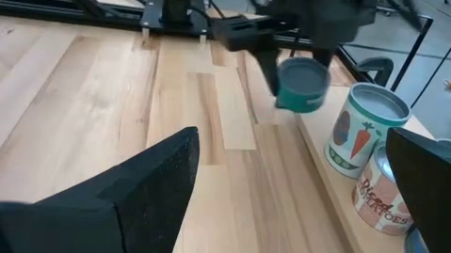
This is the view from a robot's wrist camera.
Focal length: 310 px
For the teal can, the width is 60 millimeters.
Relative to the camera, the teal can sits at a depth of 361 millimeters.
